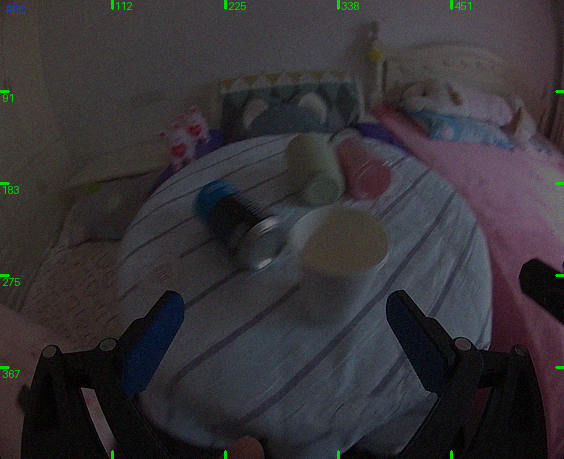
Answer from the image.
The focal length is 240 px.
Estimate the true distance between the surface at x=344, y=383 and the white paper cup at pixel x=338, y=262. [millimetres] approx. 106 mm
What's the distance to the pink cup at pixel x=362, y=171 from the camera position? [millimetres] approx. 319 mm
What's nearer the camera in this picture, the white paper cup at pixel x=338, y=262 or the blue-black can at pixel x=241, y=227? the white paper cup
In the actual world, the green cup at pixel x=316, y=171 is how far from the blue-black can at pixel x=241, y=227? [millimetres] approx. 135 mm
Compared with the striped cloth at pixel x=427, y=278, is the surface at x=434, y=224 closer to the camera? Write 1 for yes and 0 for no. 0
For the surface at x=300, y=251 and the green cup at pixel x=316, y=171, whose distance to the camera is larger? the green cup at pixel x=316, y=171
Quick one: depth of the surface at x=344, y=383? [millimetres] approx. 170 mm
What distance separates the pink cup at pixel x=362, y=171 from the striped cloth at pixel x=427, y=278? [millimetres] approx. 168 mm
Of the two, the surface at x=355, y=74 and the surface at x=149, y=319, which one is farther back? the surface at x=355, y=74
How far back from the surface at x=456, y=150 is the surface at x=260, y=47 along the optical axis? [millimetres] approx. 210 mm
